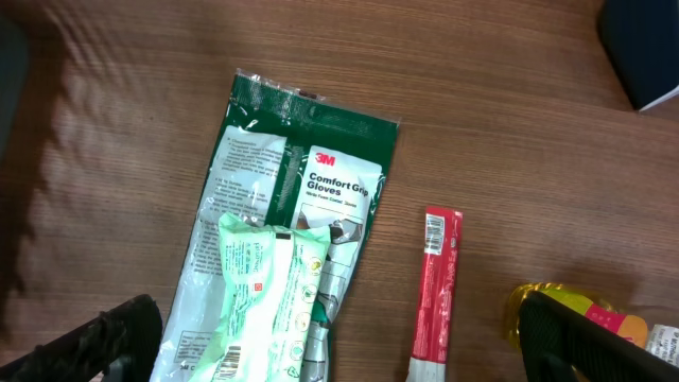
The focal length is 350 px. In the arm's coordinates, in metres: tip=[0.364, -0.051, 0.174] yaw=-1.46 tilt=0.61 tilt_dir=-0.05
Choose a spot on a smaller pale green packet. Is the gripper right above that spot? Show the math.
Smaller pale green packet: pixel (265, 281)
Where the gripper would land: (315, 269)
Offset right in the image ≈ -0.034 m
Offset up in the image ≈ -0.008 m
Image right, in the arm's axes = (cos(yaw), sin(yaw)) = (cos(-1.46), sin(-1.46)) = (0.111, -0.994)
Image up, in the arm's axes = (-sin(yaw), cos(yaw)) = (0.994, 0.111)
Move = offset right × image right + offset up × image up = -0.034 × (0.111, -0.994) + (-0.008) × (0.994, 0.111) = (-0.012, 0.033) m
Target = tip + move = (0.364, -0.051) + (-0.012, 0.033) = (0.352, -0.018) m
Distance to move = √((-0.012)² + 0.033²) = 0.035 m
Lined up (within 0.02 m)? 0.035 ≥ 0.02, so no
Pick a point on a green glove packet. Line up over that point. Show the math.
Green glove packet: pixel (317, 181)
Where the gripper would land: (315, 269)
Offset right in the image ≈ 0.001 m
Offset up in the image ≈ 0.065 m
Image right, in the arm's axes = (cos(yaw), sin(yaw)) = (cos(-1.46), sin(-1.46)) = (0.111, -0.994)
Image up, in the arm's axes = (-sin(yaw), cos(yaw)) = (0.994, 0.111)
Move = offset right × image right + offset up × image up = 0.001 × (0.111, -0.994) + 0.065 × (0.994, 0.111) = (0.065, 0.006) m
Target = tip + move = (0.364, -0.051) + (0.065, 0.006) = (0.429, -0.045) m
Distance to move = √(0.065² + 0.006²) = 0.065 m
Lined up before the move (within 0.02 m)? 0.065 ≥ 0.02, so no
